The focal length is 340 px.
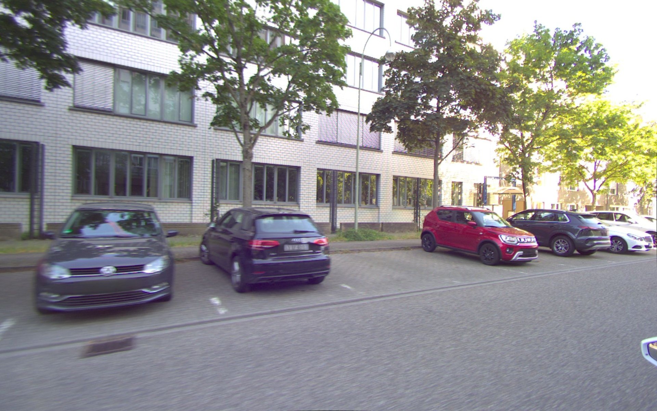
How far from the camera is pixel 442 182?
971 inches

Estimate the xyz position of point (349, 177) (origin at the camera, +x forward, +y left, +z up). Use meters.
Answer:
(22.06, -1.19, 1.88)

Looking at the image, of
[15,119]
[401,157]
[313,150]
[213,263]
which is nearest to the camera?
[213,263]

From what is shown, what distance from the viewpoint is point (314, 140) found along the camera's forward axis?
1929 cm

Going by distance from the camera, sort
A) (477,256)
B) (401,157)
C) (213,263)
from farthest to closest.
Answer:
1. (401,157)
2. (477,256)
3. (213,263)

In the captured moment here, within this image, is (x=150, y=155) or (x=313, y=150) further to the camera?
(x=313, y=150)

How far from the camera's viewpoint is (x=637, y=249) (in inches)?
544

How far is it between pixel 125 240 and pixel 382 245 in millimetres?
8489

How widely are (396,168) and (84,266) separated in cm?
1979

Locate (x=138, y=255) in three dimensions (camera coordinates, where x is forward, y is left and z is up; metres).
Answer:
(4.64, 2.66, -0.63)

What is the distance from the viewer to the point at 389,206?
22.1 m

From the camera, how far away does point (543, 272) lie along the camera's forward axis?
8503 mm

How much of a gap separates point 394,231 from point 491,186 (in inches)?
531

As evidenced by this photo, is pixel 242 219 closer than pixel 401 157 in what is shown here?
Yes

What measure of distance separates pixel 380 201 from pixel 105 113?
15.2 m

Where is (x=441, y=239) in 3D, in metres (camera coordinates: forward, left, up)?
(11.16, -3.67, -1.00)

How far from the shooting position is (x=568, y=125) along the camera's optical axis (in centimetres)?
1722

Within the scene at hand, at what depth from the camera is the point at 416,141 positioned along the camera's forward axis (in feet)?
62.5

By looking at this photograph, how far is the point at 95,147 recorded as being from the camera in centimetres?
1424

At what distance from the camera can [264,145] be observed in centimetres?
1775

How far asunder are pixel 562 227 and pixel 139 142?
1715 centimetres

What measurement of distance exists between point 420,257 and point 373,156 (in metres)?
11.9

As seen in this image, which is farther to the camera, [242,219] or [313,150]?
[313,150]
